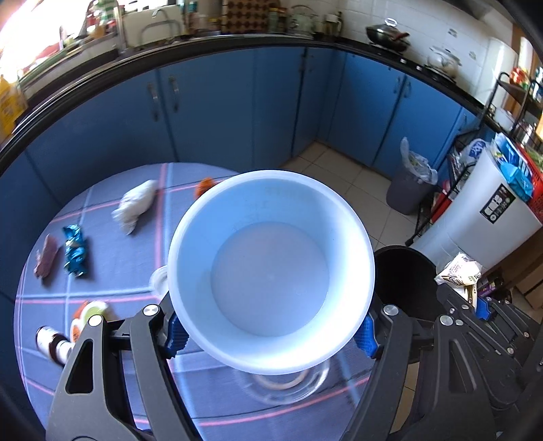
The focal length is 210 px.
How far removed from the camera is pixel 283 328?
0.311 ft

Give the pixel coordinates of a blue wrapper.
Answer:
[75, 249]

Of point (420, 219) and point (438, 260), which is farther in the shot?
point (420, 219)

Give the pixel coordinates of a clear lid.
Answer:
(285, 383)

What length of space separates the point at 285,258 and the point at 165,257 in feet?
0.579

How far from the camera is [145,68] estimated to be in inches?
13.00

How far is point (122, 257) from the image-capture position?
216mm

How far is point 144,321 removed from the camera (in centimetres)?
6.4

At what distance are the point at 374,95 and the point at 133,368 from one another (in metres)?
1.413

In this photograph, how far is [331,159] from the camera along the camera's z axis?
1359mm

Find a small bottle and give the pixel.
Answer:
(54,344)

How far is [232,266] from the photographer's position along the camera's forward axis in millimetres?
111

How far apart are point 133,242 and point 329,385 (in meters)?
0.285

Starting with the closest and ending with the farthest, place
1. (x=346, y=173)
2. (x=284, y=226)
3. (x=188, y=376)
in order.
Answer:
(x=284, y=226)
(x=188, y=376)
(x=346, y=173)

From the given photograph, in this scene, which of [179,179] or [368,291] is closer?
[368,291]

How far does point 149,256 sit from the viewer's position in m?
0.223

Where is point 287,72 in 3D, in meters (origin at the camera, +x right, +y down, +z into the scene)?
(0.078, -0.639, 0.757)

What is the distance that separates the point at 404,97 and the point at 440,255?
0.860m

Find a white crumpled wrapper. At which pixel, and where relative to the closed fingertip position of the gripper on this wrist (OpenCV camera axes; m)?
[136, 205], offset (-0.180, -0.052, 0.110)

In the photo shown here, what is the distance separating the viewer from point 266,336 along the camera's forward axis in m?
0.093

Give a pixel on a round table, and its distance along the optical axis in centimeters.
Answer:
(112,271), 20.3 centimeters

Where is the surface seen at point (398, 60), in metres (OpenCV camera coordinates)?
(0.786, -0.966, 0.819)

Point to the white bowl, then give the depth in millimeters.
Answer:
(272, 268), 110 millimeters
